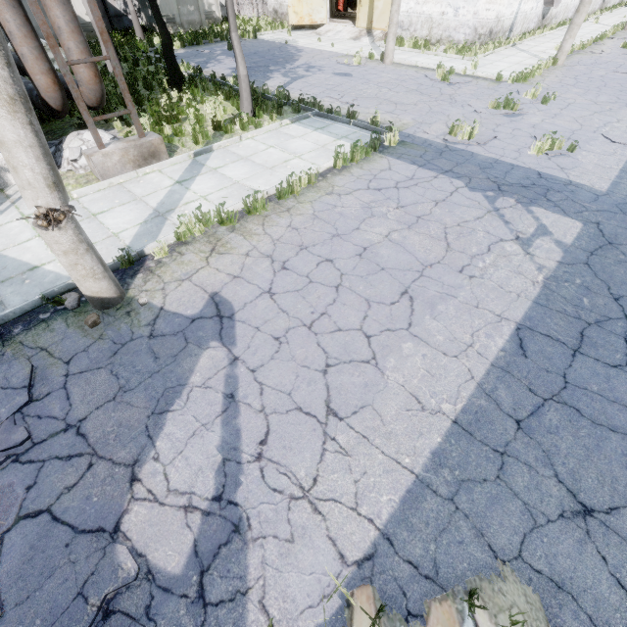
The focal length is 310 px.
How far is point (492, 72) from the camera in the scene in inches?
586

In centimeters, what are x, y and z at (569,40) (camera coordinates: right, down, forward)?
(1240, -1321, 1518)

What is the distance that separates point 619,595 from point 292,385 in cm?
344

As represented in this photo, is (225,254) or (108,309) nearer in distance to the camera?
(108,309)

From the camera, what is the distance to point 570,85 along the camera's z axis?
43.8 feet

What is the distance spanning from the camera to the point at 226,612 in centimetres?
256

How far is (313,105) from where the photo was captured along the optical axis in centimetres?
1086

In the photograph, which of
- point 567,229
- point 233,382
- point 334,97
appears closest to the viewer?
point 233,382

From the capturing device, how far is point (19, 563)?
276 centimetres

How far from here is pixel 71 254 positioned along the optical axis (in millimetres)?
4027

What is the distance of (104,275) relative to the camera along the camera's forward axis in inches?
177

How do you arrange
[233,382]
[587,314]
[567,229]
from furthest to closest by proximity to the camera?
1. [567,229]
2. [587,314]
3. [233,382]

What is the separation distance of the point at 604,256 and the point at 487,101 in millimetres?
9472

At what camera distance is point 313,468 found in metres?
3.29

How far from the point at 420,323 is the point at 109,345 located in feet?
14.5

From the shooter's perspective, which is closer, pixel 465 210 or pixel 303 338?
pixel 303 338

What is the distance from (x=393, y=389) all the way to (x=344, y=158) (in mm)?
6433

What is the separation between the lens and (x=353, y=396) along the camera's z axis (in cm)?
383

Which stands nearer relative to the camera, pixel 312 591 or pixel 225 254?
pixel 312 591

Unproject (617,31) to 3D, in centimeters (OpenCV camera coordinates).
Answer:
(2276, -2107, 2345)

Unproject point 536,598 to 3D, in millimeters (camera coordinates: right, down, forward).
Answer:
(1827, 2333, 2570)

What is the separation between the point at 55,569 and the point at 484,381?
15.7ft

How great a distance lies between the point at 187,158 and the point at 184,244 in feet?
12.8
